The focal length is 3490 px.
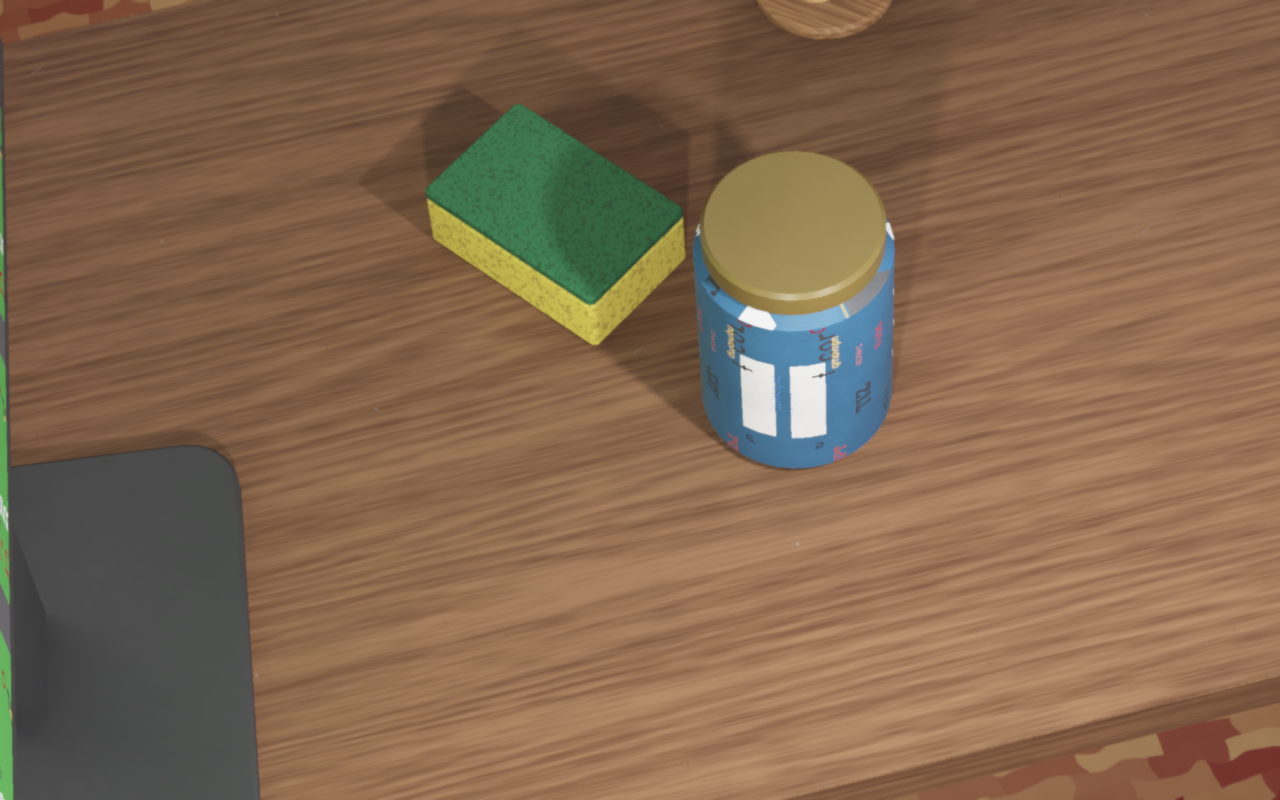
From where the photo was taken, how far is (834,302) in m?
1.505

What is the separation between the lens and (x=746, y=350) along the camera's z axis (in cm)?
153.2

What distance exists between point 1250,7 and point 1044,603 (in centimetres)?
36.4

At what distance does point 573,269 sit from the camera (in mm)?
1629

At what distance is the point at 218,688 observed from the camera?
5.075 feet

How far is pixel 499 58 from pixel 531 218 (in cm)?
13.8

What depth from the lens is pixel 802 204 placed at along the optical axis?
1523 mm

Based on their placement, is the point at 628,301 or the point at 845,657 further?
the point at 628,301

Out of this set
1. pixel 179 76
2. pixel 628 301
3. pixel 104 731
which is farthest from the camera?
pixel 179 76

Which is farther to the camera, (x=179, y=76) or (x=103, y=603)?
(x=179, y=76)

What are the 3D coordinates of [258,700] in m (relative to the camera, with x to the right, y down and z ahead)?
(-0.170, 0.134, 1.554)

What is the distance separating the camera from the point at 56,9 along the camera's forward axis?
2959 millimetres

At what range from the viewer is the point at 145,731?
5.041 feet

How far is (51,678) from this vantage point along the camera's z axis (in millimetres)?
1554

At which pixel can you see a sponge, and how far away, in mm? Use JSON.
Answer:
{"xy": [556, 223], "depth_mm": 1644}

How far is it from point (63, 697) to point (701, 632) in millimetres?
285

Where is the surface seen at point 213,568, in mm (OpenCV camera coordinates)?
(-193, 76, 1582)

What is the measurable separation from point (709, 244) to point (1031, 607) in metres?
0.221
